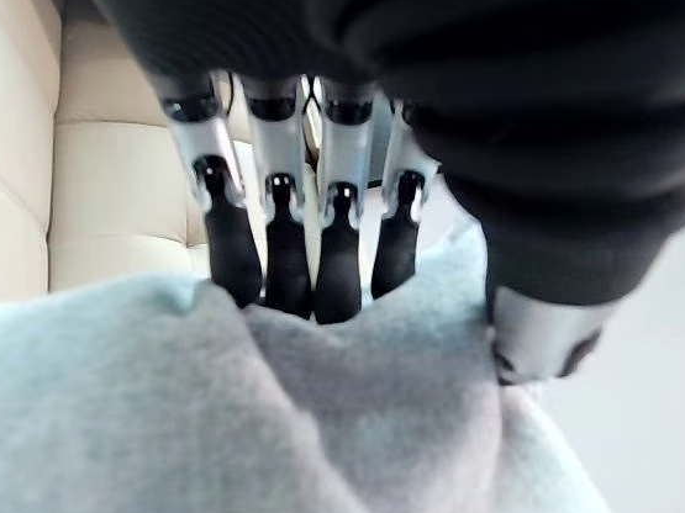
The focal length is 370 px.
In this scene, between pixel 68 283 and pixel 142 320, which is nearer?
pixel 142 320

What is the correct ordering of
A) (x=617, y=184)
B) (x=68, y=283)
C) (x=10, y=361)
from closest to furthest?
1. (x=617, y=184)
2. (x=10, y=361)
3. (x=68, y=283)

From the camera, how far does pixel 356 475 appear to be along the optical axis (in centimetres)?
7.8

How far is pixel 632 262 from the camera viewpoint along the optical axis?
2.35 inches

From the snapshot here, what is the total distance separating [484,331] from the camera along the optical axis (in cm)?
9.7

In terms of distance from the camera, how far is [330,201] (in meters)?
0.113

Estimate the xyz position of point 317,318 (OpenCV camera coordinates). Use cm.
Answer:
(-0.7, 1.8, 10.9)

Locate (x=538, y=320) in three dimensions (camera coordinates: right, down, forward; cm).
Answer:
(4.1, 1.3, 7.8)

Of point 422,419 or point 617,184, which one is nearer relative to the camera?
point 617,184

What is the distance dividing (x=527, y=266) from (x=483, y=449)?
0.048 meters

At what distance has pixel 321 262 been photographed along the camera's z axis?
108 millimetres

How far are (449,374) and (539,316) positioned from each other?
0.090 ft

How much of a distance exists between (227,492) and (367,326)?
0.051 metres

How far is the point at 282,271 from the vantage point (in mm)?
110

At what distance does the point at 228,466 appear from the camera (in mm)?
72

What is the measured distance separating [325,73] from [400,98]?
17mm

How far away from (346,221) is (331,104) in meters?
0.033

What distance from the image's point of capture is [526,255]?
2.58 inches

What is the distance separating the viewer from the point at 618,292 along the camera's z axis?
66mm

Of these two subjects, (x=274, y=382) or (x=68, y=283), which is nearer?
(x=274, y=382)

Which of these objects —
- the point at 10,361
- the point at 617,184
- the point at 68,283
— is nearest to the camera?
the point at 617,184

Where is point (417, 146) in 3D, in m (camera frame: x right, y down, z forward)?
(0.013, -0.019, 0.066)
